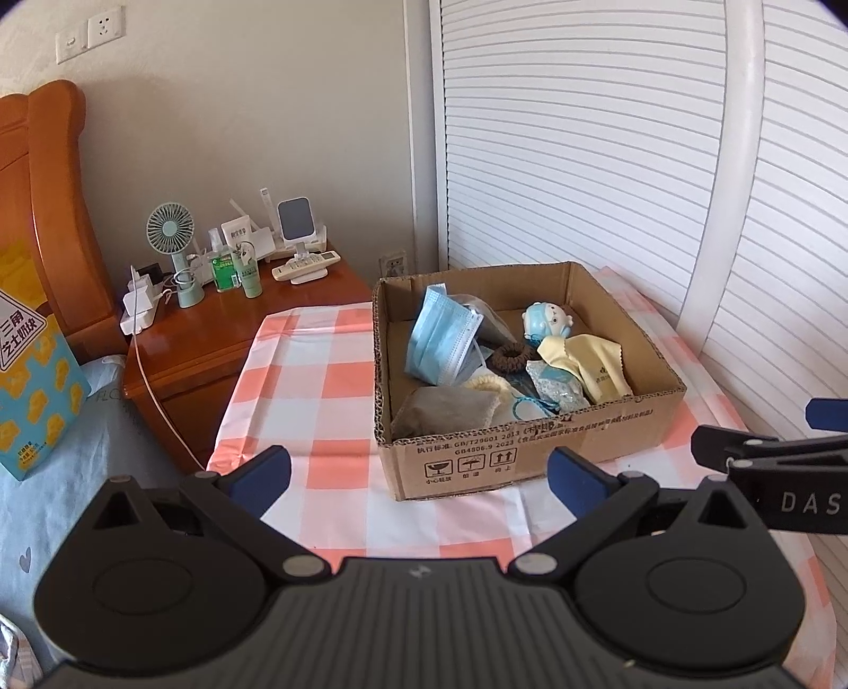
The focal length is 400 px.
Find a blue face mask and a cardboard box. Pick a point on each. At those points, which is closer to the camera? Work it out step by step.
Blue face mask: at (445, 326), depth ≈ 38.4 cm
Cardboard box: at (498, 455), depth ≈ 27.8 cm
Comparison: 27.8 < 38.4
Closer to the camera: cardboard box
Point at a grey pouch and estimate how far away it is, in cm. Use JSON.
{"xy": [440, 410], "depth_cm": 32.2}
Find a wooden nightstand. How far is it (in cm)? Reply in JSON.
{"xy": [192, 350], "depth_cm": 58.3}
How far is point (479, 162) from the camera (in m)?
0.815
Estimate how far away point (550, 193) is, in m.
0.662
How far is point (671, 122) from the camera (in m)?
0.381
